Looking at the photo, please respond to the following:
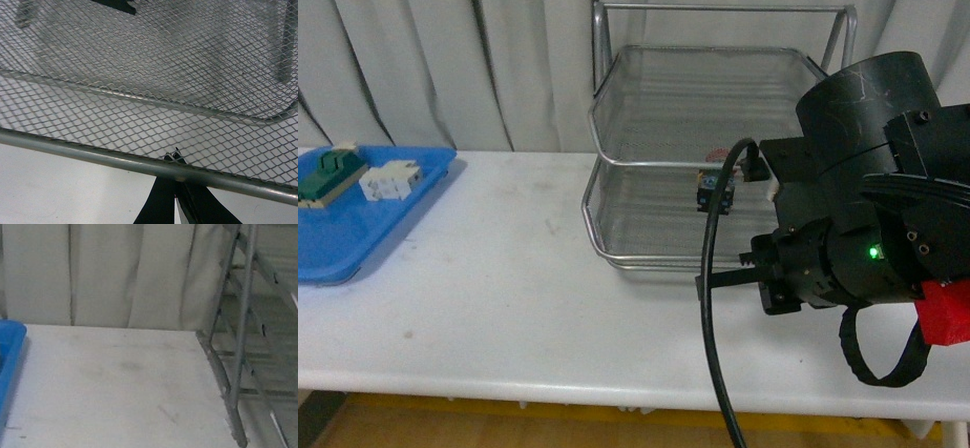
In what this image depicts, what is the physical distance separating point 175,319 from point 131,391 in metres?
0.171

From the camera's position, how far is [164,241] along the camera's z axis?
666mm

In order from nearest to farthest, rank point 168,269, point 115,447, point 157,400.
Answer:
point 115,447
point 157,400
point 168,269

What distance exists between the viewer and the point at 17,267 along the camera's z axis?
66.9cm

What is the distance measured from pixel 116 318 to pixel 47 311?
113mm

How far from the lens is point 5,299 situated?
2.322 feet

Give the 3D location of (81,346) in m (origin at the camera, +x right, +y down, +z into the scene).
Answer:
(-0.105, 0.016, 0.714)

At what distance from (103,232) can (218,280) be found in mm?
185

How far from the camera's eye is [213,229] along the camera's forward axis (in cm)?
67.5

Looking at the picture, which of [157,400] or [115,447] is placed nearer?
[115,447]

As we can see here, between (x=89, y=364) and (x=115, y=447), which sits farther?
(x=89, y=364)

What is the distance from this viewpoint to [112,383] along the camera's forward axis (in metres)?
0.622

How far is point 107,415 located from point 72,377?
0.326ft

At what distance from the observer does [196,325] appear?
29.71 inches

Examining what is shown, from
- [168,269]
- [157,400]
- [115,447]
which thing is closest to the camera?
[115,447]

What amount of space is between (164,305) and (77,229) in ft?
0.569

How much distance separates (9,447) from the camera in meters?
0.483

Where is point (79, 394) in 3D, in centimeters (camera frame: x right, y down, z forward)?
(-9.0, 7.5, 59.1)

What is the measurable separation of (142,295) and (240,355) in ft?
0.653

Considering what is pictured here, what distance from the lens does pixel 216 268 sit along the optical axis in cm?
70.7

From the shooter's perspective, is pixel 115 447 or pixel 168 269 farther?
pixel 168 269

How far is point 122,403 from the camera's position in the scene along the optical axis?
58.3cm

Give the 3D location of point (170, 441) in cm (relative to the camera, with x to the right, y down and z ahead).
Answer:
(2.4, 11.9, 52.2)
